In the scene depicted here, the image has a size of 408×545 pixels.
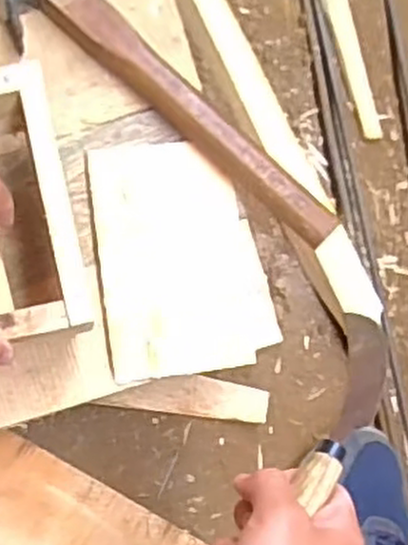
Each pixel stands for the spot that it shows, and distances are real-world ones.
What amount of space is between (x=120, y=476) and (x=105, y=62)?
29.6 cm

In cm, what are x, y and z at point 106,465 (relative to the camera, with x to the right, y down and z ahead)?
(-7.7, 15.1, 57.2)

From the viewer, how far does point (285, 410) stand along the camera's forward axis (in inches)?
24.68

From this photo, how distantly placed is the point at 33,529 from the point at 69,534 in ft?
0.095

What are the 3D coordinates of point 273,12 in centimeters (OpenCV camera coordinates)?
(5.6, -21.6, 70.9)

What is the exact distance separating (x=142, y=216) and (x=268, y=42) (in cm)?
25.2

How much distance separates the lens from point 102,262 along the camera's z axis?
51.6 cm

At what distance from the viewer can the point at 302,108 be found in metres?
0.713

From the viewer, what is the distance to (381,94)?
0.752m

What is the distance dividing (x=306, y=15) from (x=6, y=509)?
503mm

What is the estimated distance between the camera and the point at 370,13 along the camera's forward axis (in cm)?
76.0

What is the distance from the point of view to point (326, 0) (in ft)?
2.444

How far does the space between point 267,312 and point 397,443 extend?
0.207 metres

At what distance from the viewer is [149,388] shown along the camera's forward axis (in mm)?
579

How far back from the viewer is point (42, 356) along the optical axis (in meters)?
0.505

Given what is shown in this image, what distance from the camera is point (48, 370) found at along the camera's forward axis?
50.4cm

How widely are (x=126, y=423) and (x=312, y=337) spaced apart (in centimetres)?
18.1

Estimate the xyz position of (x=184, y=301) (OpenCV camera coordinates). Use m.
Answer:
(-0.014, 0.021, 0.516)
